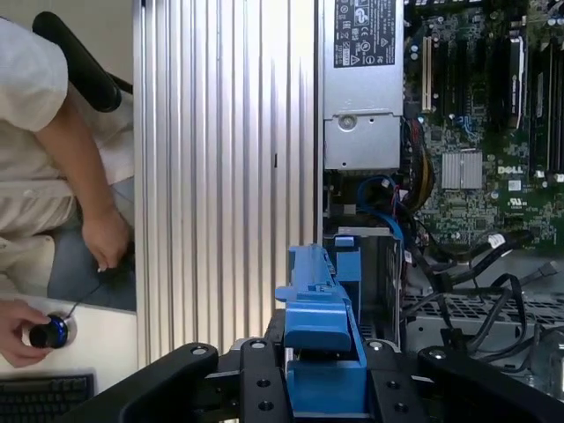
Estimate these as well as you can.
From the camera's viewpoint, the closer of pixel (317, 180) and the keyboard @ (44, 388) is pixel (317, 180).
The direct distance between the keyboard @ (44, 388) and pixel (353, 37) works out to 81.7 centimetres.
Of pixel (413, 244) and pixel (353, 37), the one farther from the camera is pixel (413, 244).
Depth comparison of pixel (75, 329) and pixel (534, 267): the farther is pixel (75, 329).
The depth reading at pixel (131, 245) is 73.9 centimetres.
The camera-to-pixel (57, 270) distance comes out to 77.1 centimetres.
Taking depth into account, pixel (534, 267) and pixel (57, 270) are 88.2 centimetres apart.
